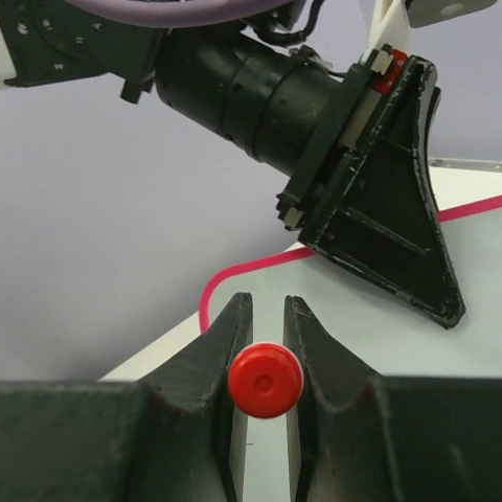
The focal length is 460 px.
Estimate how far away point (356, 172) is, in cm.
20.9
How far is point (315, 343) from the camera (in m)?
0.100
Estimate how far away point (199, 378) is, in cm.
8.0
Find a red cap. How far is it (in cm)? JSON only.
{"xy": [267, 370], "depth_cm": 7.9}
